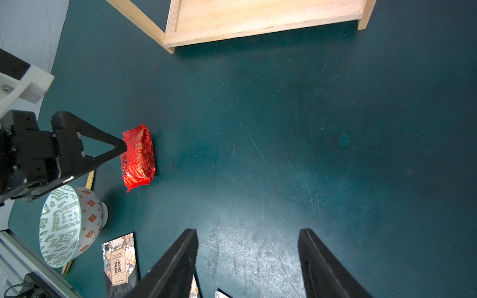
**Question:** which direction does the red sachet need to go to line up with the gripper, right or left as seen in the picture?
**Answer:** right

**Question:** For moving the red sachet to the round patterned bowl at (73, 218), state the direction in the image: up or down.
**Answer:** down

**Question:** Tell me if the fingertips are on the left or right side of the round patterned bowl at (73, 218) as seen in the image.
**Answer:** right

